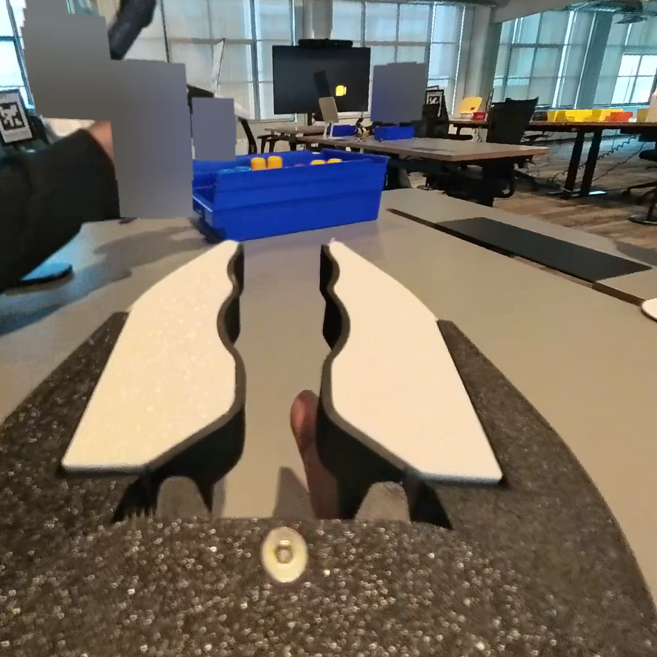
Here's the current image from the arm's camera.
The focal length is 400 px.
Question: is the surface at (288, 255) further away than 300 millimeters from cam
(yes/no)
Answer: yes

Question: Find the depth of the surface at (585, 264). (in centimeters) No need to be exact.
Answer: The depth is 50 centimeters.

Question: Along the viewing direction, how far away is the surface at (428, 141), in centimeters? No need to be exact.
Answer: It's 310 centimeters away.

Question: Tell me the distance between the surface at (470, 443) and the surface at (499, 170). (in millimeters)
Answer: ~3070 millimeters

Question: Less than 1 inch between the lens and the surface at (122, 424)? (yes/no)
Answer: no

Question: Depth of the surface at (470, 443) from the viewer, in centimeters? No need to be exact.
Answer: Maybe 7 centimeters.

